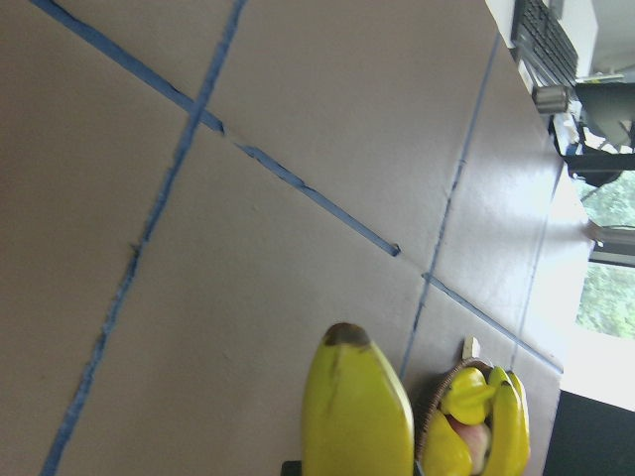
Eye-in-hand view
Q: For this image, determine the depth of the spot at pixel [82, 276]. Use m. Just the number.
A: 0.296
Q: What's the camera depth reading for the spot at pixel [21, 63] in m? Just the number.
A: 0.258
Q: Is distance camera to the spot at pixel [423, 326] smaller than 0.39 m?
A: no
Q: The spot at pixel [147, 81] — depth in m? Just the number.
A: 0.312
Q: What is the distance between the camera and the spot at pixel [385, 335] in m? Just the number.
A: 0.563
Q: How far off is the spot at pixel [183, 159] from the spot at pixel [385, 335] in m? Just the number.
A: 0.338
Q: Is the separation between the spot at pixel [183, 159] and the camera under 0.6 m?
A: yes
